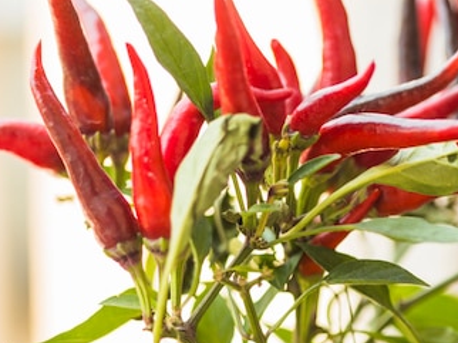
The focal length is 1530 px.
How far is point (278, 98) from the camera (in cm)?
31.0
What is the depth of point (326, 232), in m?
0.332
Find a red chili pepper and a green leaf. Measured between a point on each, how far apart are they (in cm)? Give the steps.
Red chili pepper: pixel (88, 175), depth ≈ 30.0 cm
Green leaf: pixel (202, 185), depth ≈ 26.8 cm
Gap in the image plane ≈ 2.4 cm
Depth gap = 30.0 − 26.8 = 3.2 cm
Distance = √(gap in the image plane² + depth gap²) = √(2.4² + 3.2²) = 4.0 cm
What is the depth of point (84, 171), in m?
0.300
